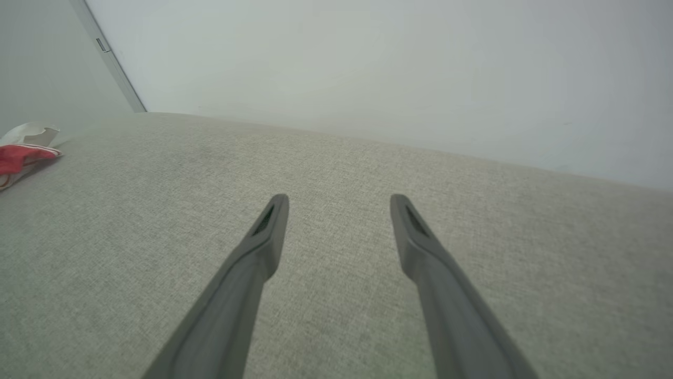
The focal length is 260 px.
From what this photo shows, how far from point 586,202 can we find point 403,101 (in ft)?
0.930

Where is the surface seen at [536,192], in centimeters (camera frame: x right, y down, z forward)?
(16.0, 0.5, 19.9)

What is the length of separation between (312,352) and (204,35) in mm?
608

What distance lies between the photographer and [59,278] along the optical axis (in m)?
0.165

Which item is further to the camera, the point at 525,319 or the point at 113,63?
the point at 113,63

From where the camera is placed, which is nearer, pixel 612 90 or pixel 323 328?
pixel 323 328

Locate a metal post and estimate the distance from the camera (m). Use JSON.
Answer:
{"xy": [113, 60], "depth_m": 0.690}

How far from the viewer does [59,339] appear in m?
0.132

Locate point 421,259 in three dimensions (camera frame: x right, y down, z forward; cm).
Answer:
(2.6, 2.2, 7.7)

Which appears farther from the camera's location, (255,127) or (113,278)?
(255,127)

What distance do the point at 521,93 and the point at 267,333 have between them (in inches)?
15.84

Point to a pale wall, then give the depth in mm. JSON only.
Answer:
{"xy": [368, 68], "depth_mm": 406}

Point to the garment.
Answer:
(20, 155)

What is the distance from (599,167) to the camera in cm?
34.0

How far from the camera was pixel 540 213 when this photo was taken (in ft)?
0.583

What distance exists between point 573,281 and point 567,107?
29.6cm

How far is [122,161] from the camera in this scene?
0.294m

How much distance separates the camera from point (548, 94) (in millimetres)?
321

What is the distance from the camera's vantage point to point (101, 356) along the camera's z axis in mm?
124

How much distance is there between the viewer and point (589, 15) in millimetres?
261
